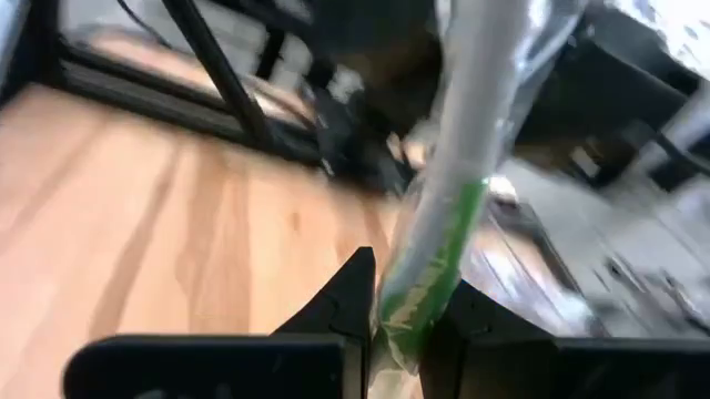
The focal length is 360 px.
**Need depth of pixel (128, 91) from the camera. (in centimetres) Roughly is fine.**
about 39 cm

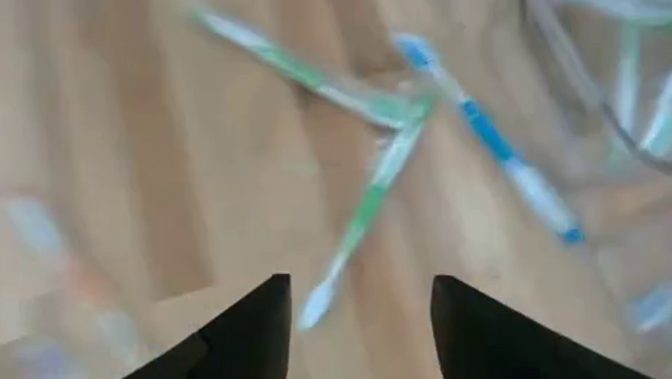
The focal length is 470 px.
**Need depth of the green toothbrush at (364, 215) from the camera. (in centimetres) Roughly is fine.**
about 32 cm

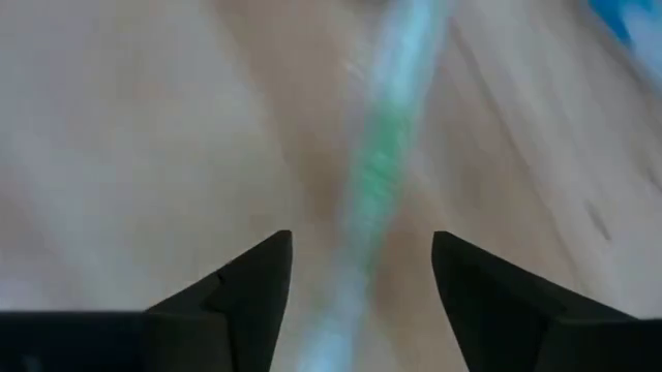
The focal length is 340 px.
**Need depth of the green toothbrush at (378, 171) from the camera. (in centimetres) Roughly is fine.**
about 13 cm

